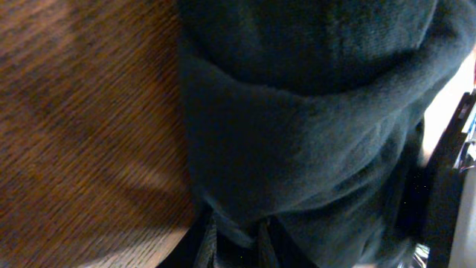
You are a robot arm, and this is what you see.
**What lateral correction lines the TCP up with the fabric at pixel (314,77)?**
2.4 cm right.

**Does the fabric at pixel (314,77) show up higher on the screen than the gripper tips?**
Yes.

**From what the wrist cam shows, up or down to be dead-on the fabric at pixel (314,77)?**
The gripper should go up.

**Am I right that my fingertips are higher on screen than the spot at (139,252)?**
Yes.

